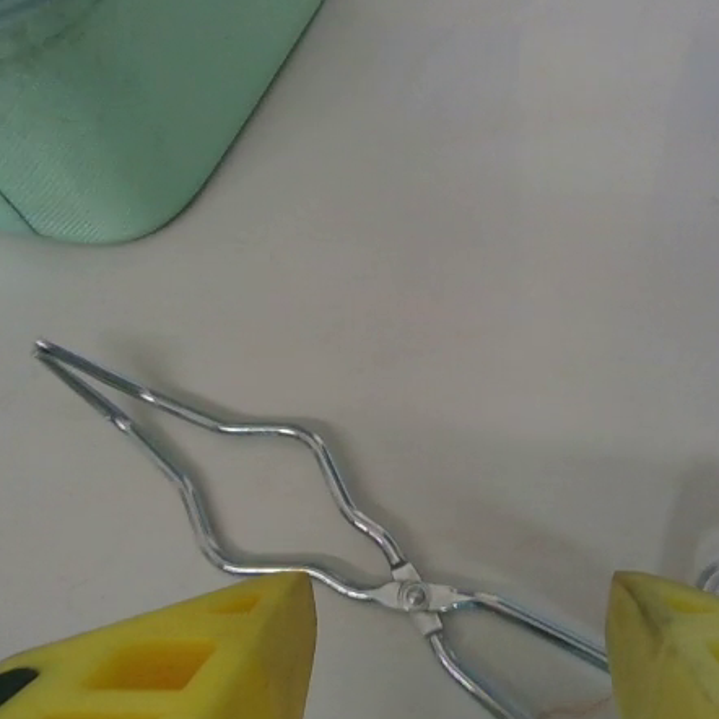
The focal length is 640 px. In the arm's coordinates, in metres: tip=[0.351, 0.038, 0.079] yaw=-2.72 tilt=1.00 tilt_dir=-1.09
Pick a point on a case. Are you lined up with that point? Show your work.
Case: pixel (98, 100)
Spot straight below the gripper: (482, 662)
Gap right in the picture ≈ -0.110 m
Gap up in the picture ≈ 0.147 m
Picture right, in the arm's axes = (cos(yaw), sin(yaw)) = (cos(-2.72), sin(-2.72)) = (-0.912, -0.409)
Picture up, in the arm's axes = (-sin(yaw), cos(yaw)) = (0.409, -0.912)
Move = gap right × picture right + gap up × picture up = -0.110 × (-0.912, -0.409) + 0.147 × (0.409, -0.912) = (0.160, -0.089) m
Target = tip + move = (0.351, 0.038) + (0.160, -0.089) = (0.511, -0.051) m
Distance to move = √(0.160² + (-0.089)²) = 0.183 m
Lined up (within 0.02 m)? 0.183 ≥ 0.02, so no
